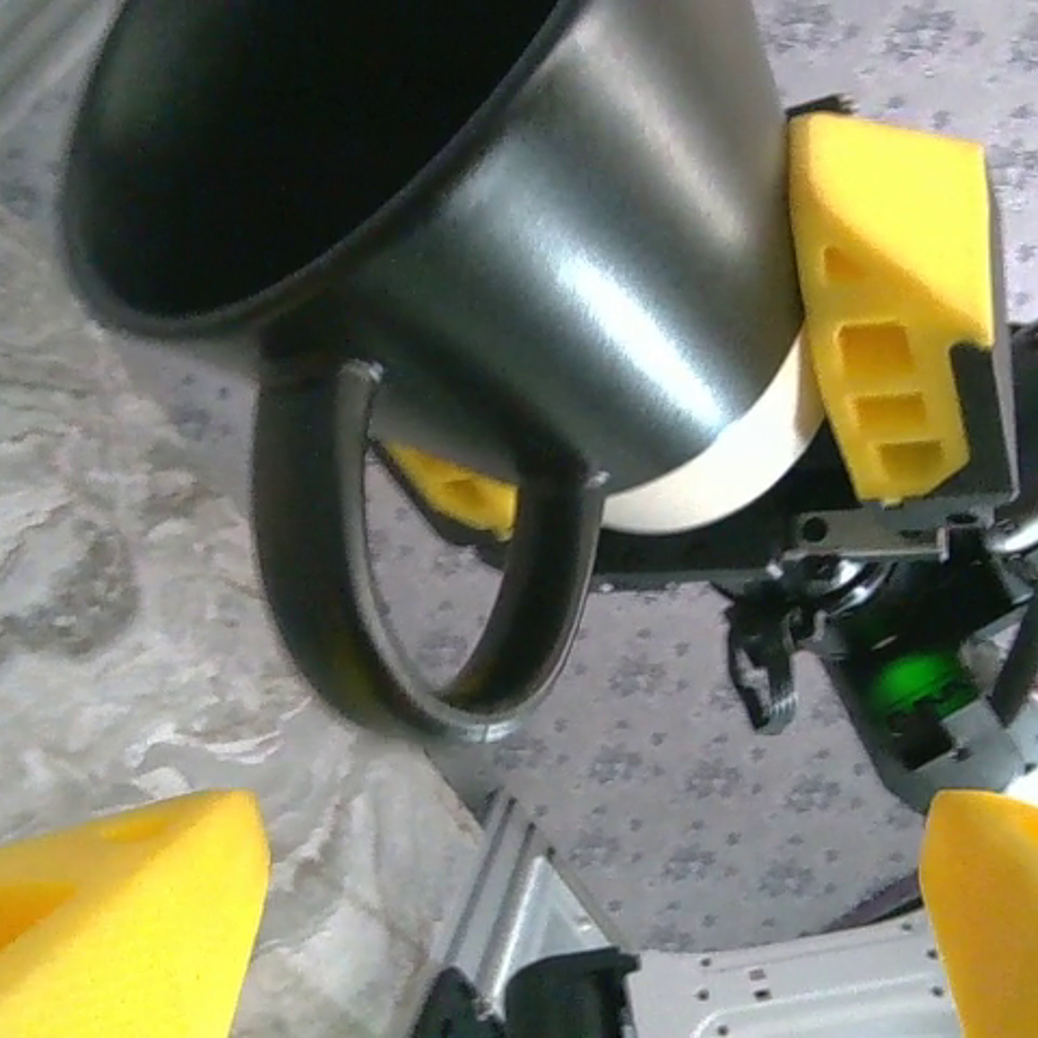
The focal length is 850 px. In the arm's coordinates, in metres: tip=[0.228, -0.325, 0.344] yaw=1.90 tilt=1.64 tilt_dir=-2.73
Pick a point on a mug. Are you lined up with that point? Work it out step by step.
Mug: pixel (463, 238)
Going straight down, the gripper lands: left of the image
Error right in the image ~ -0.057 m, ignoring height (the point only appears right of the landing spot because of the viewpoint)
Error up in the image ~ 0.004 m
Image right, in the arm's axes = (cos(yaw), sin(yaw)) = (cos(1.90), sin(1.90)) = (-0.323, 0.946)
Image up, in the arm's axes = (-sin(yaw), cos(yaw)) = (-0.946, -0.323)
Move = error right * image right + error up * image up = -0.057 * (-0.323, 0.946) + 0.004 * (-0.946, -0.323) = (0.015, -0.055) m
Goal = tip + move = (0.228, -0.325) + (0.015, -0.055) = (0.243, -0.380) m
Distance to move = sqrt(0.015**2 + (-0.055)**2) = 0.057 m
Lined up (within 0.02 m)? 0.057 >= 0.02, so no
